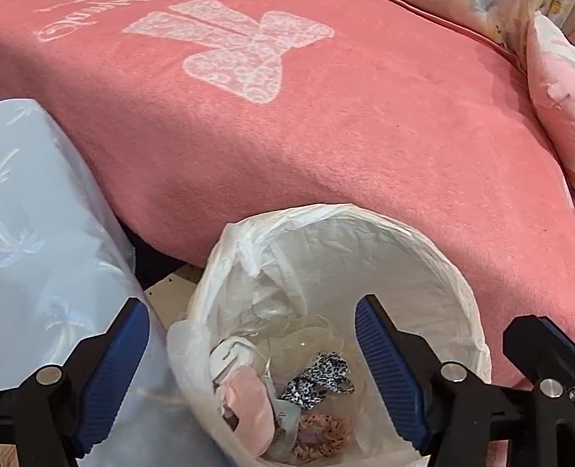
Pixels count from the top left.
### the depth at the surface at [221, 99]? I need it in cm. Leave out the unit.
32.5

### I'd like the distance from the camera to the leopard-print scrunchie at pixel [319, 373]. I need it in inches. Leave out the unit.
15.0

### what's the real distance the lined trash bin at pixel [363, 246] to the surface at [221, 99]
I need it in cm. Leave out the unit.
19.8

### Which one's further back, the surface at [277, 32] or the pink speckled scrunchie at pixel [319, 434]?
surface at [277, 32]

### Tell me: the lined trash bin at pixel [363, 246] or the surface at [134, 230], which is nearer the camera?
lined trash bin at pixel [363, 246]

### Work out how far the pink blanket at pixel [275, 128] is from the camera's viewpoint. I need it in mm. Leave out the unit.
323

